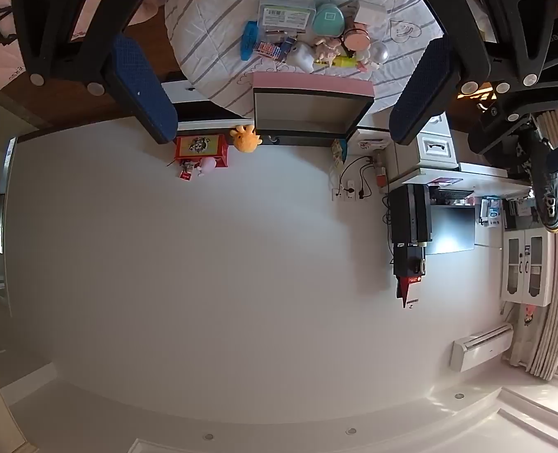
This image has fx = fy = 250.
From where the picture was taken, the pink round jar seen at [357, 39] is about 32 cm away.
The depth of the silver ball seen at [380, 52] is 37 cm.
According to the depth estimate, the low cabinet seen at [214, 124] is 140 cm from the camera.
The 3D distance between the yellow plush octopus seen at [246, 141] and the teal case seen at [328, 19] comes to 118 cm.
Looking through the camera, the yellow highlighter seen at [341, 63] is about 44 cm away.
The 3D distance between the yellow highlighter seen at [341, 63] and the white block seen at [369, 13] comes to 15 cm.
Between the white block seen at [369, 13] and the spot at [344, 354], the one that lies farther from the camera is the spot at [344, 354].
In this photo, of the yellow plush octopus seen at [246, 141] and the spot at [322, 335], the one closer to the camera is the yellow plush octopus seen at [246, 141].
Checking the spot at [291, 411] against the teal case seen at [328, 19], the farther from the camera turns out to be the spot at [291, 411].
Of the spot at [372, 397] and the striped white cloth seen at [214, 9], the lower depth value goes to the striped white cloth seen at [214, 9].
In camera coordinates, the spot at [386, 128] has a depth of 137 cm.
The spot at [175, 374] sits 165 cm from the camera.
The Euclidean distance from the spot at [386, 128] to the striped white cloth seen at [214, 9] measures 134 cm.
